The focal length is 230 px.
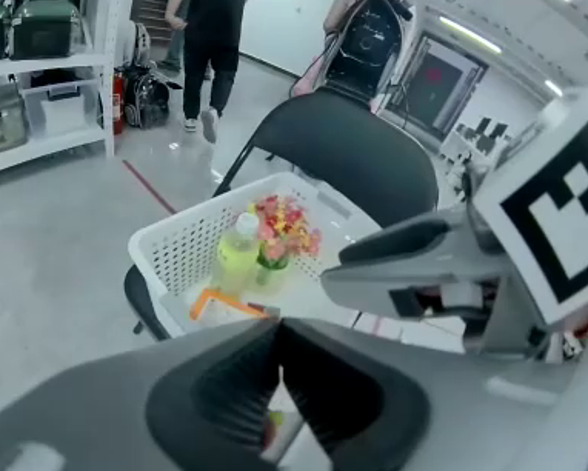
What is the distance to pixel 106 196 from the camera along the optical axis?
937 millimetres

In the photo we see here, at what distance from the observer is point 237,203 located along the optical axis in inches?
14.74

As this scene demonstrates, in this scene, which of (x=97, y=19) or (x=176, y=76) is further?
(x=176, y=76)

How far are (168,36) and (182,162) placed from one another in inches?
132.56

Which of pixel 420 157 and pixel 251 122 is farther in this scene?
pixel 251 122

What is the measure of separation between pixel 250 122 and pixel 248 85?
1.50 meters

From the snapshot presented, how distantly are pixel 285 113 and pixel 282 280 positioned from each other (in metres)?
0.38

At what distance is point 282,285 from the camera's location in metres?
0.51

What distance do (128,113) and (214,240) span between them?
1618 mm

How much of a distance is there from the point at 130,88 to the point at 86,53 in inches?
24.17

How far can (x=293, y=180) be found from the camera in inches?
18.38

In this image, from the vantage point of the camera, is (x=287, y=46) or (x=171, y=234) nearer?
(x=171, y=234)

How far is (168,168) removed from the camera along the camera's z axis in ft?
4.09

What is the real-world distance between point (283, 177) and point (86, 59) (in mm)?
1129

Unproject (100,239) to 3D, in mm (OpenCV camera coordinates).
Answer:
(-804, 39, 794)

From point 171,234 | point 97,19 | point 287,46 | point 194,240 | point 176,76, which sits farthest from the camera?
point 287,46

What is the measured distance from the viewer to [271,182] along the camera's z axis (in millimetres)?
430

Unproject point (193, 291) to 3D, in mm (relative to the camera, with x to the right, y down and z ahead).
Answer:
(-187, 110, 413)

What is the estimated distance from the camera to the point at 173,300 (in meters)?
0.20

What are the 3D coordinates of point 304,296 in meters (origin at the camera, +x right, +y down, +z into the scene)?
(0.023, 0.135, 0.514)

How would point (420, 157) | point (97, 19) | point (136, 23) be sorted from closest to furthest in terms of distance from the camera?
1. point (420, 157)
2. point (97, 19)
3. point (136, 23)

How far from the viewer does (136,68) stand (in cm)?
118.5

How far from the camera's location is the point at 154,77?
1.24 meters
